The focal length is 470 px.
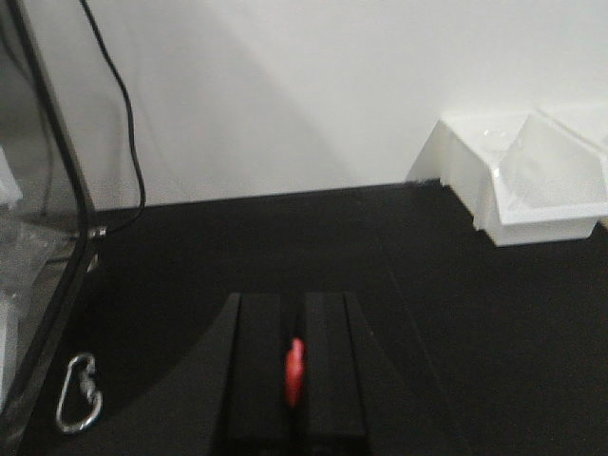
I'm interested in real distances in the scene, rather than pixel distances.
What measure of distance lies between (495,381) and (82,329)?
1.509 ft

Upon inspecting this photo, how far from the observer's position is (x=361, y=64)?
2.306 ft

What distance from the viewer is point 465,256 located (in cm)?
62.2

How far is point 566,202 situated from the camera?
2.112ft

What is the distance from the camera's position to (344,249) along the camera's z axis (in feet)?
2.147

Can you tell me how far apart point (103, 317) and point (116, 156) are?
0.275 m

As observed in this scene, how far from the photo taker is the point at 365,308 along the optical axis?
555mm

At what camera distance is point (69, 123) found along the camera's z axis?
0.710 m

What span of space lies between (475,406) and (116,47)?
2.054 feet

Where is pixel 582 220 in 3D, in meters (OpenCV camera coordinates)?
(0.378, 0.018, 0.614)

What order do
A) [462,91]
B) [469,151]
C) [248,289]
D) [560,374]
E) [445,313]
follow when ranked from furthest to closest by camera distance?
[462,91] → [469,151] → [248,289] → [445,313] → [560,374]

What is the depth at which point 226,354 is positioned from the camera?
0.291ft

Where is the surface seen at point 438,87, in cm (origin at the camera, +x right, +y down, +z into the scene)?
(22.7, -18.5, 73.1)

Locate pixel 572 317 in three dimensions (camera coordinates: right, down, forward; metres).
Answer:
(0.309, 0.123, 0.521)

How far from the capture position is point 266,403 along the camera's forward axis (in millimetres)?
82

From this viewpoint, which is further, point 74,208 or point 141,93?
point 141,93

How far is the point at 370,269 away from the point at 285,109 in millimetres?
283

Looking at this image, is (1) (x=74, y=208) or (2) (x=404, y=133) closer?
(1) (x=74, y=208)

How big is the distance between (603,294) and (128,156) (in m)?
0.675

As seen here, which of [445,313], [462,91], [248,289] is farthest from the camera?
[462,91]

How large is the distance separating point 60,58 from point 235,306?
679 mm

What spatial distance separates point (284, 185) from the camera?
79.6 centimetres

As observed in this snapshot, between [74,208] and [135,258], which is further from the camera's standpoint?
[135,258]
